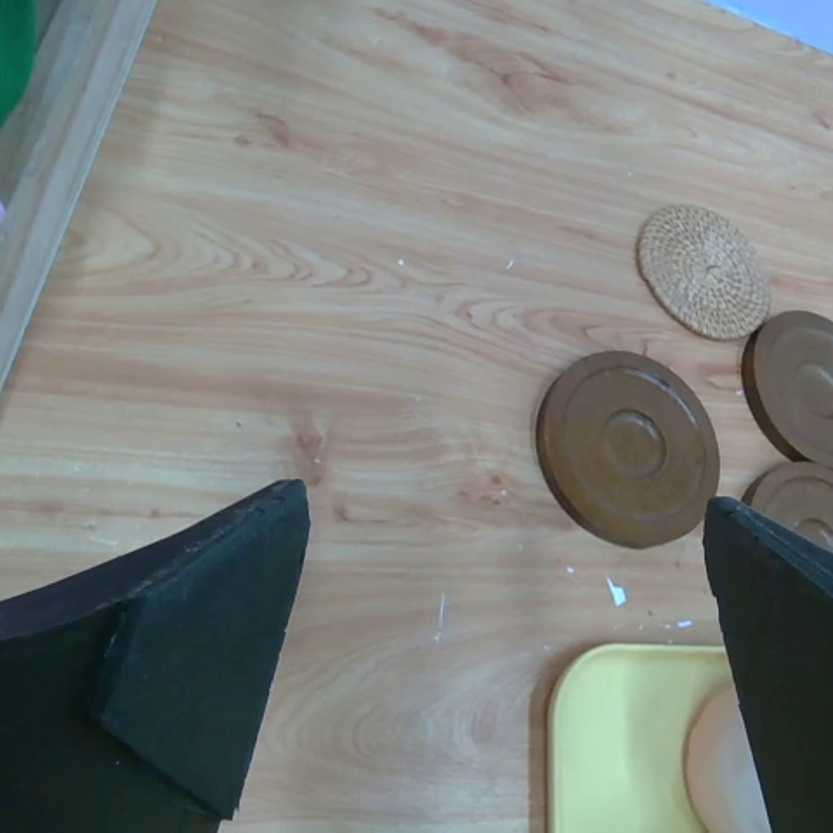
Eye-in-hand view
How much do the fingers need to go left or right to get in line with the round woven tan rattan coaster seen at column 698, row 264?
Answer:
Right: 119 millimetres.
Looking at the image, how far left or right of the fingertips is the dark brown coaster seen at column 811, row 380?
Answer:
Right: 193 millimetres.
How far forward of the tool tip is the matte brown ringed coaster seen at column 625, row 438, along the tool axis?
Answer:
About 151 millimetres.
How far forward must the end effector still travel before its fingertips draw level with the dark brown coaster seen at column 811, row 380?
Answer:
About 224 millimetres.
